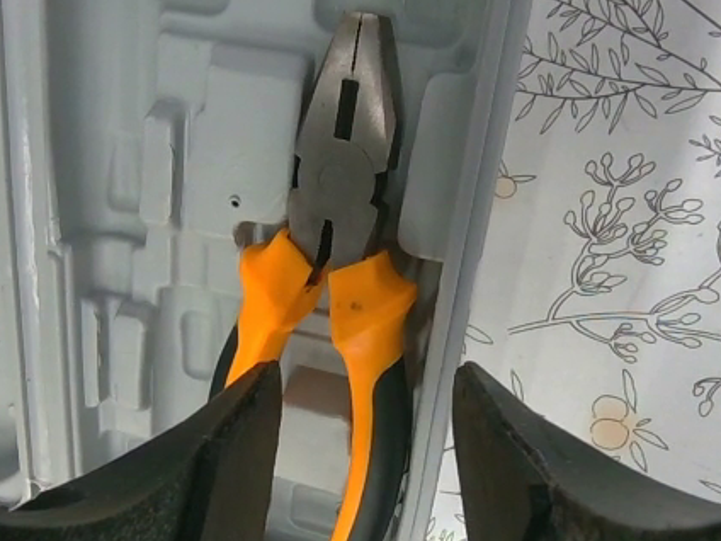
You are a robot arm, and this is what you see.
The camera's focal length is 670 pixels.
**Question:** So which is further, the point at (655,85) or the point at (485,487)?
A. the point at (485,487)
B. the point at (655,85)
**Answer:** B.

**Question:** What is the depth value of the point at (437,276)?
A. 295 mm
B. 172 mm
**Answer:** B.

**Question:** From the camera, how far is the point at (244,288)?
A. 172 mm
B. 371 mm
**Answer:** A.

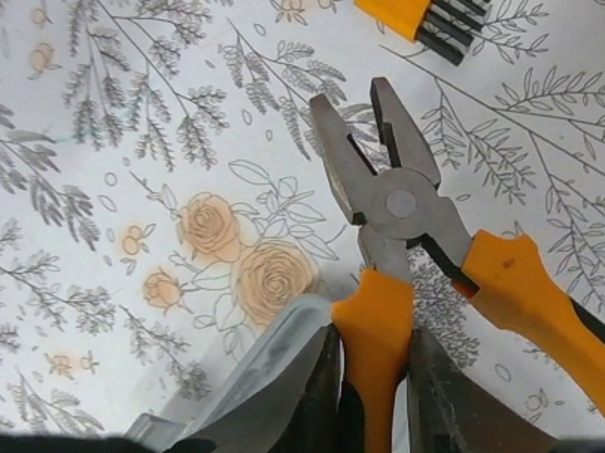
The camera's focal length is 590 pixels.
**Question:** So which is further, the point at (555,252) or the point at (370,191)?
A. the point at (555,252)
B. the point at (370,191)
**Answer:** A.

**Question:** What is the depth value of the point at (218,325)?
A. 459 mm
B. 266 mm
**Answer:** B.

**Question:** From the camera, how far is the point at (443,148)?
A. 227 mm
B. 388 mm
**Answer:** A.

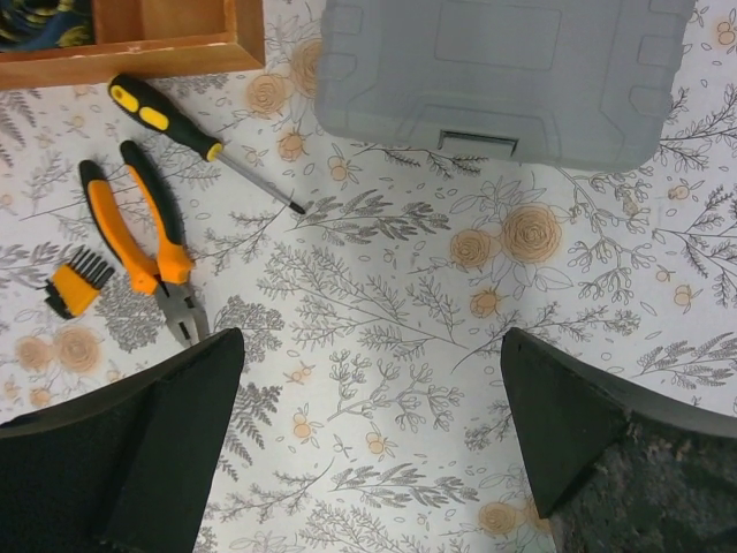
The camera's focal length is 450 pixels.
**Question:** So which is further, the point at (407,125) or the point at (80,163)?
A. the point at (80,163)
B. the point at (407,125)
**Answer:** A.

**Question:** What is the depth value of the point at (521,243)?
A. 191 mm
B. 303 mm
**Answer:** B.

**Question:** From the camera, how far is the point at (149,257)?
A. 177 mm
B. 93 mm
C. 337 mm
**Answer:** C.

